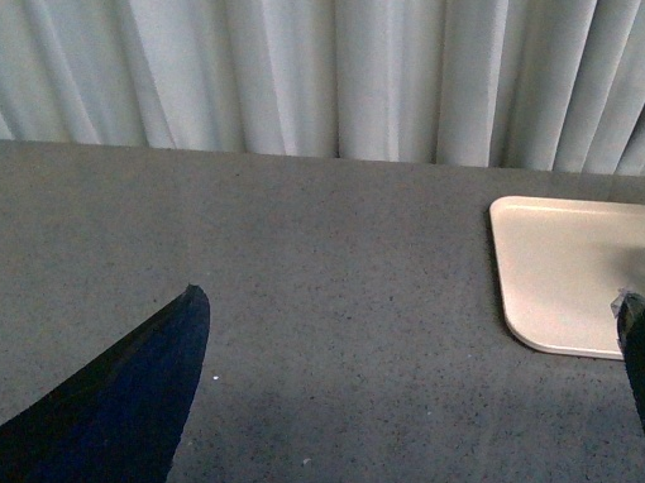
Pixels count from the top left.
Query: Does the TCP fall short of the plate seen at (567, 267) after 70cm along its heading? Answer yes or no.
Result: no
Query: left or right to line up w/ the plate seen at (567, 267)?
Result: right
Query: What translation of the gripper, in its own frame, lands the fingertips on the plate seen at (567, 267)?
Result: right by 18.9cm; down by 23.2cm; forward by 31.2cm
